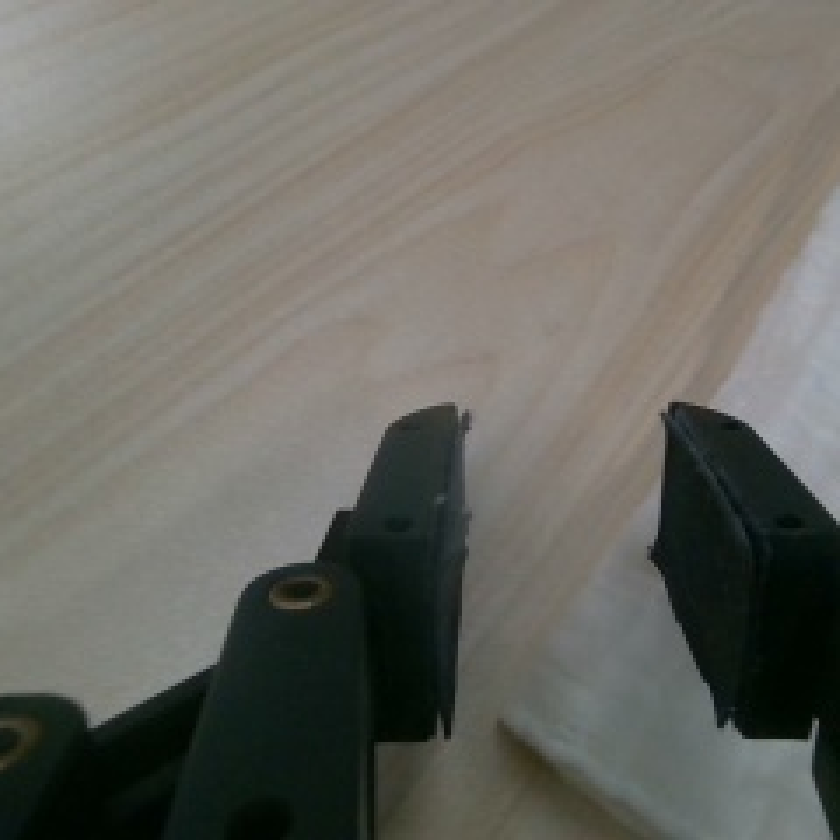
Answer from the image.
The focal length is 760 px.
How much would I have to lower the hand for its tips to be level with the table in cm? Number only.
1.6
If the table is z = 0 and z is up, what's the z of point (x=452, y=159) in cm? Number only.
0.0
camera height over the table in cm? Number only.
11.6
